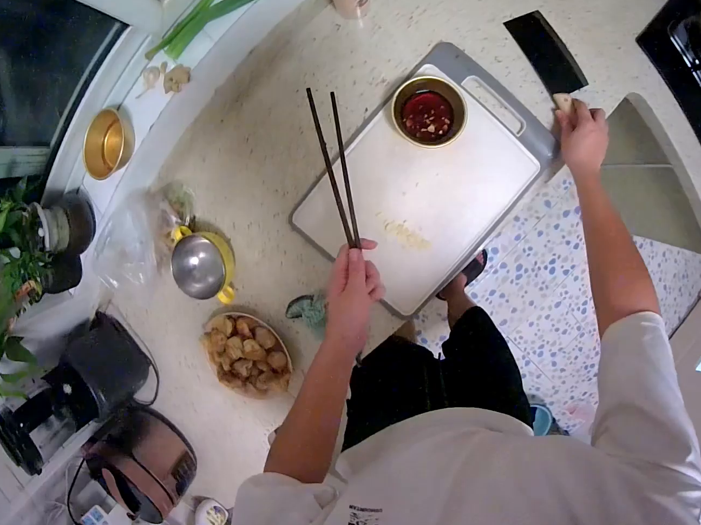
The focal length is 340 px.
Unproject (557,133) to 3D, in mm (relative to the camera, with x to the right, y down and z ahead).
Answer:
(361, -225, 472)

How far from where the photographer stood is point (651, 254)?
1120 mm

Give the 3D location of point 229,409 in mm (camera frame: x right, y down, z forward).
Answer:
(-302, 359, 725)

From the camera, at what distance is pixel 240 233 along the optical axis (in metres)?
0.613

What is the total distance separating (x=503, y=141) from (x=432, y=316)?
103.4 centimetres

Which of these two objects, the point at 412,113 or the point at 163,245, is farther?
the point at 163,245

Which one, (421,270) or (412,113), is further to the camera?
(421,270)

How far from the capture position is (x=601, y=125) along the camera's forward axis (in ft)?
1.288

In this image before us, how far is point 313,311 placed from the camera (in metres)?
0.579

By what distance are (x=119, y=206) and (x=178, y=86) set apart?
26.5 centimetres

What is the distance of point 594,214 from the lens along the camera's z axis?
382 mm

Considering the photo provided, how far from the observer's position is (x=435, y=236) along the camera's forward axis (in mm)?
553

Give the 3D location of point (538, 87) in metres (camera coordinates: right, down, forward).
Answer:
(0.331, -0.312, 0.468)

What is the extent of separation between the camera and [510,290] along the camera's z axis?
133.7 cm

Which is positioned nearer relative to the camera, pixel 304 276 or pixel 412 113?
pixel 412 113

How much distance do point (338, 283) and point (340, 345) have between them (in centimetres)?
8.2

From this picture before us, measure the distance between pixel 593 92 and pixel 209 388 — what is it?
41.83 inches

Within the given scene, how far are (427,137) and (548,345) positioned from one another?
132.8 centimetres

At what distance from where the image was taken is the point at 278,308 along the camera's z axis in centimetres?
63.3

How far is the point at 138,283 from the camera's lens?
21.44 inches

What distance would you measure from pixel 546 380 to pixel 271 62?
1736 mm
